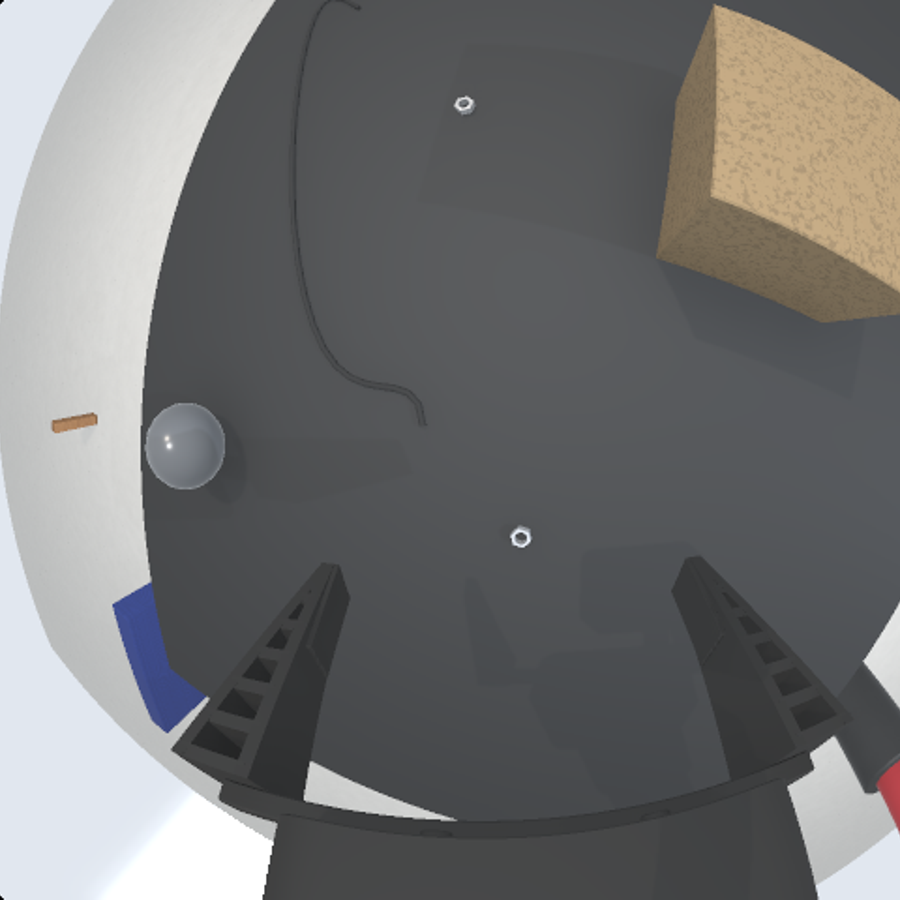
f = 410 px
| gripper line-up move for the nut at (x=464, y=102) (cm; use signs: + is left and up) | +2.0, +17.8 |
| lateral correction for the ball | left |
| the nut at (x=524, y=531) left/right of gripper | right |
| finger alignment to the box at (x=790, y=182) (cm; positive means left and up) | -9.1, +12.7 |
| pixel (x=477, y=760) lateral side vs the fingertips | left |
